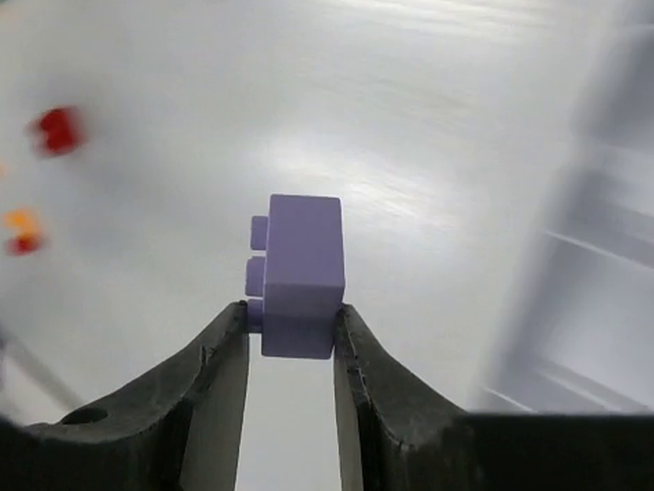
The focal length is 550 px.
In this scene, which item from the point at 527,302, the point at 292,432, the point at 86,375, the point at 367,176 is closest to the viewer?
the point at 527,302

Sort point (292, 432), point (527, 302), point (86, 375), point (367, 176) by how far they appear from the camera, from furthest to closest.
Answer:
1. point (86, 375)
2. point (292, 432)
3. point (367, 176)
4. point (527, 302)

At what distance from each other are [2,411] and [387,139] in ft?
2.129

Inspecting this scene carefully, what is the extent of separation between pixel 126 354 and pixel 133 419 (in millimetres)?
449

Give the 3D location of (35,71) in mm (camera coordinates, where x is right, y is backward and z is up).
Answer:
(-249, -454, 149)

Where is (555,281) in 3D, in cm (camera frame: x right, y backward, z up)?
(10.6, -25.5, -1.7)

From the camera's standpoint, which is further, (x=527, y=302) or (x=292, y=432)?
(x=292, y=432)

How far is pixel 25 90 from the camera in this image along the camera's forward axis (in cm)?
47.0

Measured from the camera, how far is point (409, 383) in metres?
0.090

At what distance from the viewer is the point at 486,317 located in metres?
0.282

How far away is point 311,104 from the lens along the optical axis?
1.010ft

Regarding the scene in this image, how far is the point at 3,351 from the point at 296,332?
631 millimetres

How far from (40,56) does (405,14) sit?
33.2 cm

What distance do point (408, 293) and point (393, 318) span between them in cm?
1.9

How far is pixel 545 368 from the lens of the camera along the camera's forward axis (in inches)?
10.52

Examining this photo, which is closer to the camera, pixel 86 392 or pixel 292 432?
pixel 292 432

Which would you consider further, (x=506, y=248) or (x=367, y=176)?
(x=367, y=176)

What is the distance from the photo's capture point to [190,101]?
14.20 inches

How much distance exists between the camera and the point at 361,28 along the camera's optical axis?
0.918 ft

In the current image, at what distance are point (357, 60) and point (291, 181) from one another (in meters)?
0.083

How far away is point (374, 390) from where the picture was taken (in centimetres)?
8.6

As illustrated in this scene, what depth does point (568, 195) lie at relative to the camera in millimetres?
243

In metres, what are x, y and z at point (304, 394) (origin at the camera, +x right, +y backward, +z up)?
(-0.015, -0.370, -0.102)
